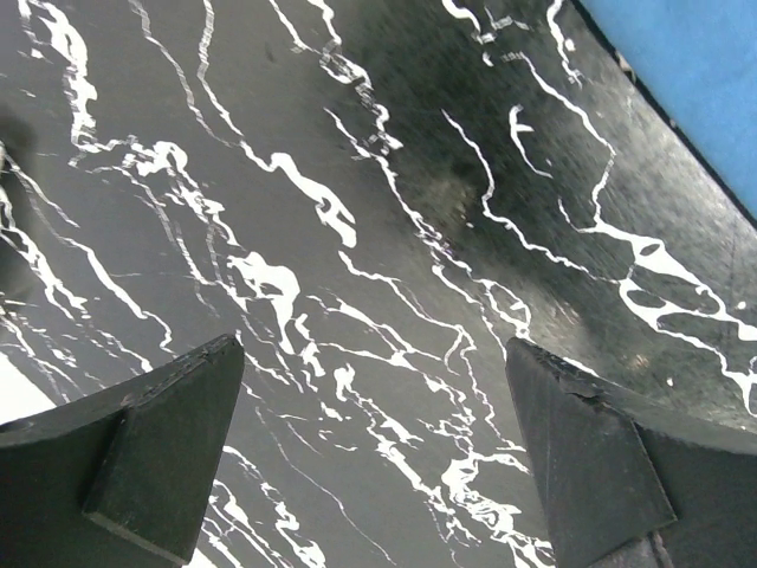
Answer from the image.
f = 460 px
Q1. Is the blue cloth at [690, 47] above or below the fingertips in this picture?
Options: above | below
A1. above

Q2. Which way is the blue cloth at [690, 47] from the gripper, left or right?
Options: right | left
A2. right

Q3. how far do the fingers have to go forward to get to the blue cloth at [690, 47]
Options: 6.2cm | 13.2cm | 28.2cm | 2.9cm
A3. 6.2cm

